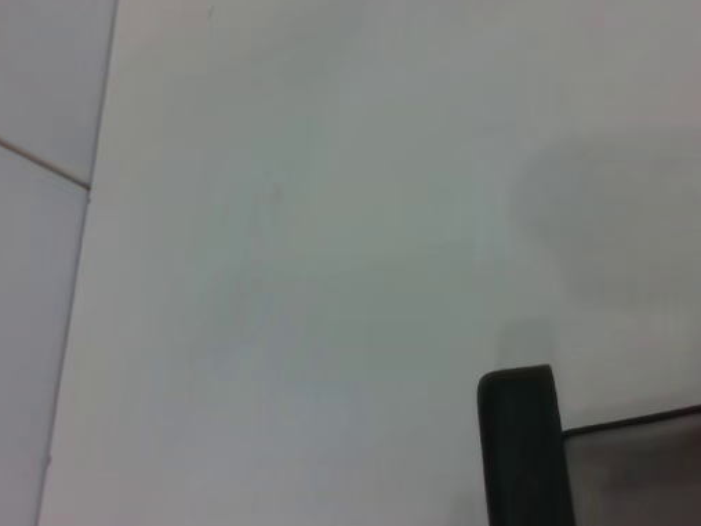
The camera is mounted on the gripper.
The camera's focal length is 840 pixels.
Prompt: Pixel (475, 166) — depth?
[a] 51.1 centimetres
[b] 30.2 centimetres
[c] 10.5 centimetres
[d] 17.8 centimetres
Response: b

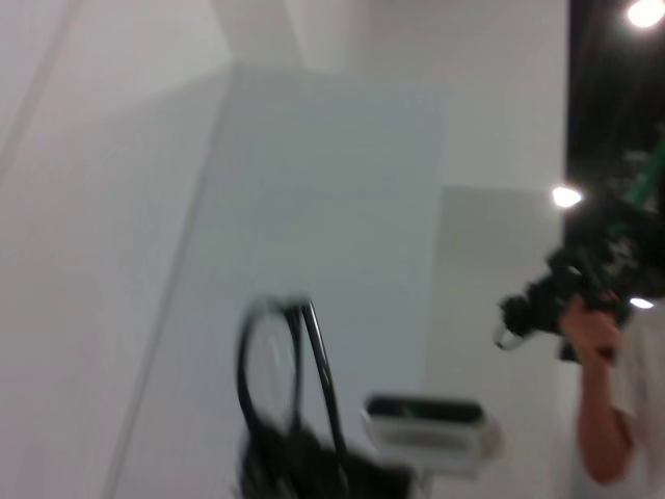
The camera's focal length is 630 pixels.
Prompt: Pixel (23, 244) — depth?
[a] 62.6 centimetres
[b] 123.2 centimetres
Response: a

